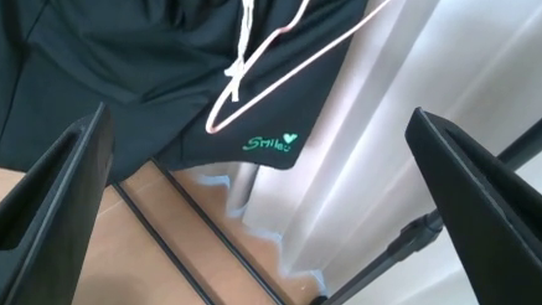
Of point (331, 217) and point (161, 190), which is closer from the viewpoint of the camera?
point (331, 217)

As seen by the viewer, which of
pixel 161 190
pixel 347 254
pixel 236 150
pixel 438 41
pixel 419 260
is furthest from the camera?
pixel 161 190

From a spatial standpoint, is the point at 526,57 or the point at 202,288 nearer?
the point at 526,57

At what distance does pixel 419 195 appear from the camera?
0.778 metres

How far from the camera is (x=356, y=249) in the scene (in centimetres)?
105.4

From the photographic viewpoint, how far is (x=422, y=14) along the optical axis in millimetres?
559

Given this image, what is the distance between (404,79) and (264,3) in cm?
24.9

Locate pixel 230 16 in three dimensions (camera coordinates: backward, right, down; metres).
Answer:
(-0.519, -0.055, -0.178)

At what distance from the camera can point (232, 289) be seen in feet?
4.100

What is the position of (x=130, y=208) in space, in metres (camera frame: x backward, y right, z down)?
(-1.319, -0.477, 0.191)

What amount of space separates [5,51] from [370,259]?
85.2cm

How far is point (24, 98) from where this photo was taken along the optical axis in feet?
1.768

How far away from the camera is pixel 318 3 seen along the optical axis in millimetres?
557

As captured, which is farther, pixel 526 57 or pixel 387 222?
pixel 387 222

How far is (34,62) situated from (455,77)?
602 mm

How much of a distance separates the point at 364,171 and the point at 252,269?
24.53 inches

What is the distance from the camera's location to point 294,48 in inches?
22.98

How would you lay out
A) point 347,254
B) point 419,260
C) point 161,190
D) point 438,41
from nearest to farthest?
point 438,41 → point 419,260 → point 347,254 → point 161,190

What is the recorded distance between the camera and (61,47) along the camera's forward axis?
19.86 inches

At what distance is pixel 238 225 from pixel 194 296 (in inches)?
11.16

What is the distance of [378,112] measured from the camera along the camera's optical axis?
0.689 m

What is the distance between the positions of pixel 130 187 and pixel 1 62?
911 mm

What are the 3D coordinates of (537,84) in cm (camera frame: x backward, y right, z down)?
(-52.3, 32.6, -8.4)
